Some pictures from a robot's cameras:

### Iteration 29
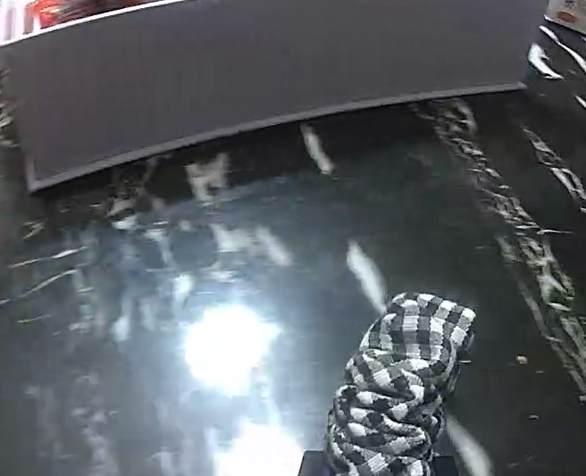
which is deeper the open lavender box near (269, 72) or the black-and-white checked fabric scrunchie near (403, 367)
The open lavender box
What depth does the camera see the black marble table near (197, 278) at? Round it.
~16 centimetres

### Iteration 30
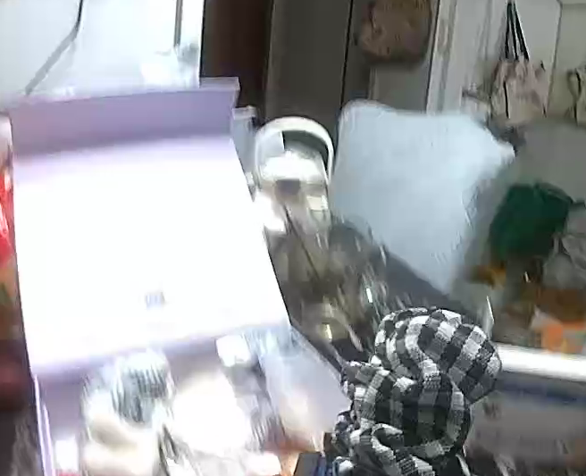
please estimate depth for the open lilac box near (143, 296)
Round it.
~44 centimetres
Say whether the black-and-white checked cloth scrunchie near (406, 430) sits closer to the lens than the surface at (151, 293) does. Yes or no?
Yes
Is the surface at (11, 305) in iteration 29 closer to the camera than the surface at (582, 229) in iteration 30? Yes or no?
Yes
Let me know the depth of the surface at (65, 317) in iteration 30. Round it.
~41 centimetres
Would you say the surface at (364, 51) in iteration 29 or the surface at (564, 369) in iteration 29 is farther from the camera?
The surface at (364, 51) in iteration 29
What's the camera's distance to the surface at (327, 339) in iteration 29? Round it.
~15 centimetres
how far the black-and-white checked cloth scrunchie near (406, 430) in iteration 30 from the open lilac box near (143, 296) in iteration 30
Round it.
~37 centimetres
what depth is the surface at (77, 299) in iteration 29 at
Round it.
~15 centimetres
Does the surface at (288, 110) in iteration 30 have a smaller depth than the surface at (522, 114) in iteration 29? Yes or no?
No
